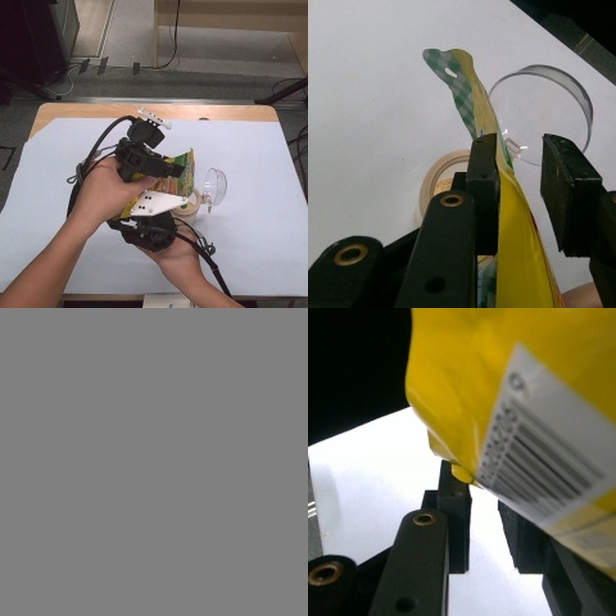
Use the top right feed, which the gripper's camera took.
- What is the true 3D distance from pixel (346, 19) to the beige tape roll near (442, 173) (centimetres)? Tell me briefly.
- Roughly 26.9 centimetres in a straight line.
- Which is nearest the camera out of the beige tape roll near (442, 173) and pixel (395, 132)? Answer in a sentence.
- It looks like the beige tape roll near (442, 173) is nearer.
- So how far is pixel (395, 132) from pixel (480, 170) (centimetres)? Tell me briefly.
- Roughly 25.8 centimetres.
